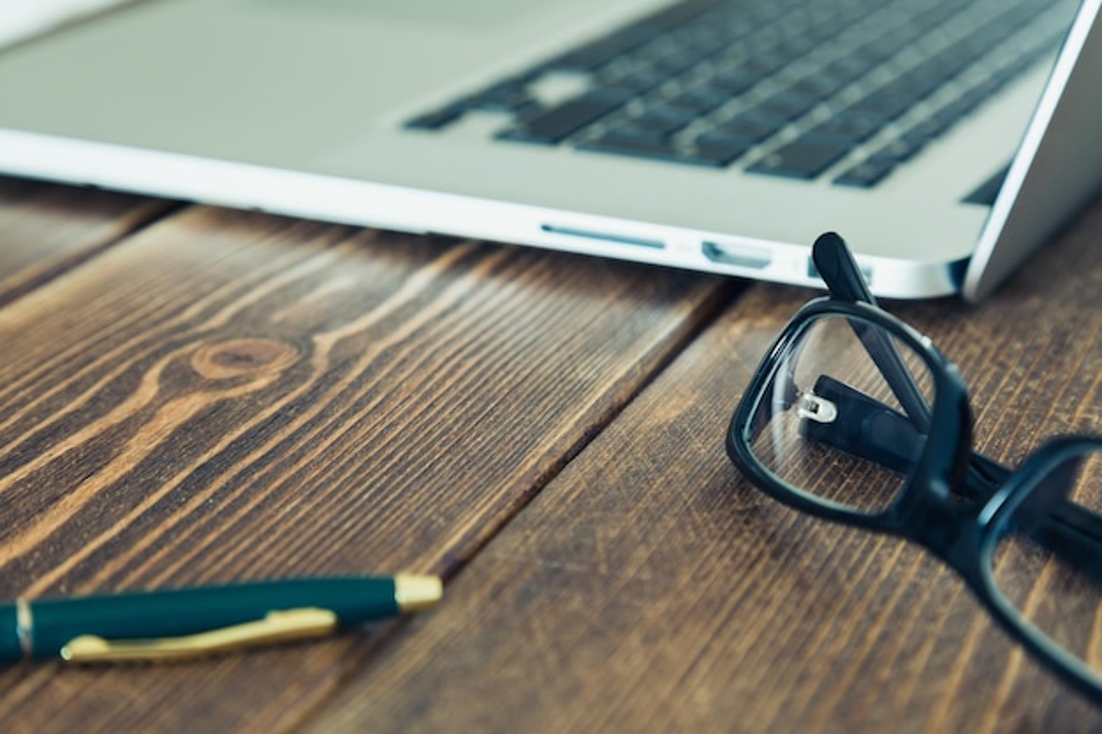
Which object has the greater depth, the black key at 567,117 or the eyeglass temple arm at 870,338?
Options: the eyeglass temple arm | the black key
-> the black key
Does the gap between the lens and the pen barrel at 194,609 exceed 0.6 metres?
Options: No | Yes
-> No
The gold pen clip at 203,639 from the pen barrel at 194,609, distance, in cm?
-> 0.5 centimetres
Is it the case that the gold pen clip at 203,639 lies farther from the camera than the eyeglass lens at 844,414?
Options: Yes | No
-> No
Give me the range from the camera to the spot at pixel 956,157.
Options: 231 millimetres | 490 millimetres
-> 490 millimetres
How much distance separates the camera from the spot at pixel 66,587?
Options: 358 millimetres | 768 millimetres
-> 358 millimetres
